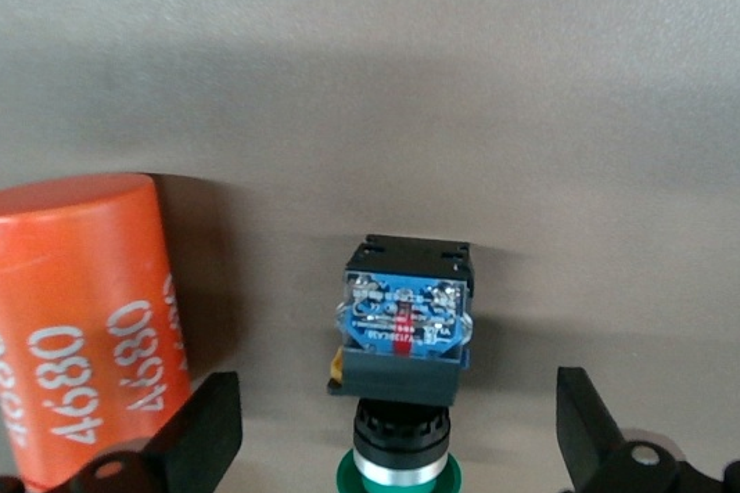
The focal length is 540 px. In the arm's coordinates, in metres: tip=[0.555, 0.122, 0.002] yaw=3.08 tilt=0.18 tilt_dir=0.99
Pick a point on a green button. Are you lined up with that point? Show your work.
Green button: at (399, 341)
Spot straight below the gripper: (401, 382)
Offset right in the image ~ 0.003 m
Offset up in the image ~ 0.023 m
Image right, in the arm's axes = (cos(yaw), sin(yaw)) = (cos(3.08), sin(3.08)) = (-0.998, 0.062)
Image up, in the arm's axes = (-sin(yaw), cos(yaw)) = (-0.062, -0.998)
Move = offset right * image right + offset up * image up = 0.003 * (-0.998, 0.062) + 0.023 * (-0.062, -0.998) = (-0.004, -0.023) m
Goal = tip + move = (0.555, 0.122) + (-0.004, -0.023) = (0.551, 0.099) m
Distance to move = sqrt((-0.004)**2 + (-0.023)**2) = 0.023 m
Lined up (within 0.02 m)? 0.023 >= 0.02, so no
